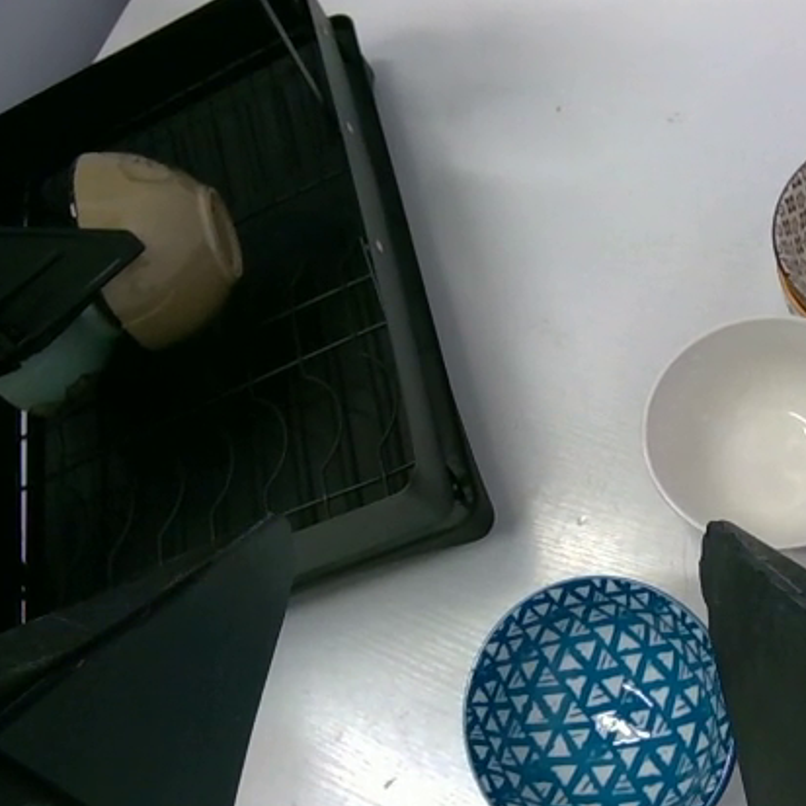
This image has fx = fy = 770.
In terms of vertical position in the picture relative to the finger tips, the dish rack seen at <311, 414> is further up.
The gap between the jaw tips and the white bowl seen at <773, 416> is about 29.0 centimeters.
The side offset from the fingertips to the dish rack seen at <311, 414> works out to 12.5 centimeters to the left.
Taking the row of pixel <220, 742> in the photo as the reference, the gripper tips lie above it.
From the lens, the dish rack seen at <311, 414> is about 47.6 centimeters away.
